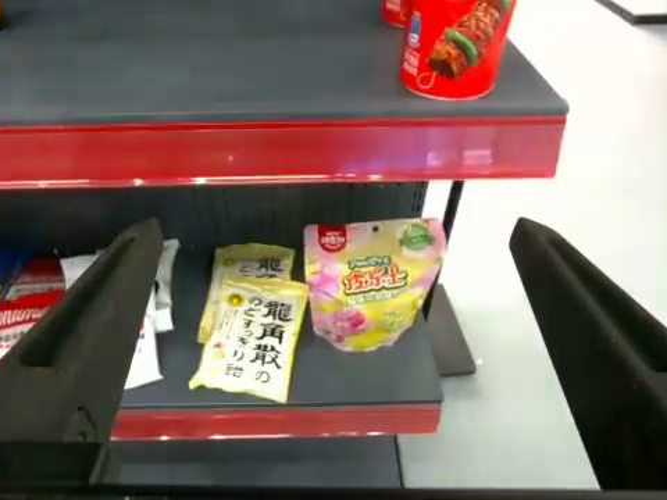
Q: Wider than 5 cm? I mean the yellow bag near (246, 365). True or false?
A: True
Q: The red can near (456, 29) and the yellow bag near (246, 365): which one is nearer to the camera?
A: red can
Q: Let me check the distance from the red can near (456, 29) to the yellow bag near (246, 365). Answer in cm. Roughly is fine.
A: 49
